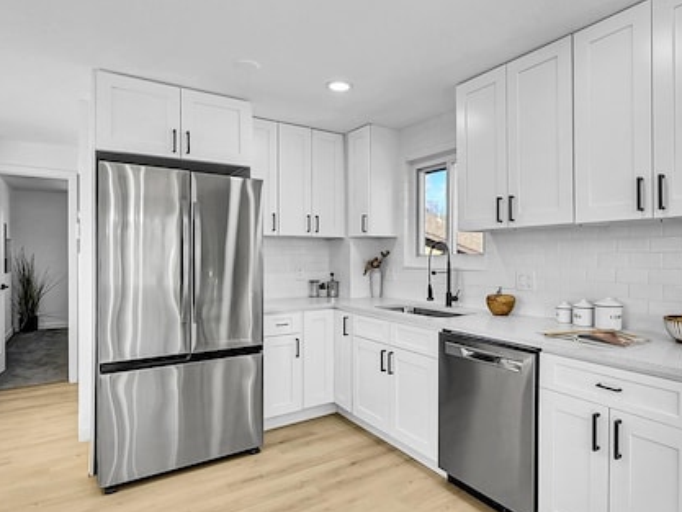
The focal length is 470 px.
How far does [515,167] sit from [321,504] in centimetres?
212

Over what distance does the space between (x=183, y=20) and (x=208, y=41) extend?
21cm

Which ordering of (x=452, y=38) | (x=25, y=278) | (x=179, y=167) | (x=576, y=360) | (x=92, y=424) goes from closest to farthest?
(x=576, y=360) → (x=452, y=38) → (x=92, y=424) → (x=179, y=167) → (x=25, y=278)

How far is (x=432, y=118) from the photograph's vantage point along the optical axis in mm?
3733

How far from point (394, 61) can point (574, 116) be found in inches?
40.8

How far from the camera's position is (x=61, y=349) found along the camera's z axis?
6.59 metres

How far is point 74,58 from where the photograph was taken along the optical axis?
271cm

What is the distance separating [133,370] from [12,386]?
3018 millimetres

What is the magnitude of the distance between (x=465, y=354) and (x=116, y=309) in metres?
1.96

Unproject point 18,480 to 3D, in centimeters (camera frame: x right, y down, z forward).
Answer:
(-191, 134, 290)

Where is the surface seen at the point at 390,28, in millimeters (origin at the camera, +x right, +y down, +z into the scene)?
(247, -1107, 2290)

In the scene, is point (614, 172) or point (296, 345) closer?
point (614, 172)

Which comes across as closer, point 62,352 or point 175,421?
point 175,421

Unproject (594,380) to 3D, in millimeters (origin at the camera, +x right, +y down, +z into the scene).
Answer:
(1047, 512, 1836)

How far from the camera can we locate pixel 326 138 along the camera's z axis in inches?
163

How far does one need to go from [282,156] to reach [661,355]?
3037 mm

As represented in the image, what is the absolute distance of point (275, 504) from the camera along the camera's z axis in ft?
8.24

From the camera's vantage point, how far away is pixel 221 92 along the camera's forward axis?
3.20 m

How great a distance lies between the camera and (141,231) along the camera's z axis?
2.78 meters

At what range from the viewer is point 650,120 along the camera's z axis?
193cm

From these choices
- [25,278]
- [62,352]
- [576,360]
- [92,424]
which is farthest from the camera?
[25,278]

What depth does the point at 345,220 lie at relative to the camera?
4.21 m
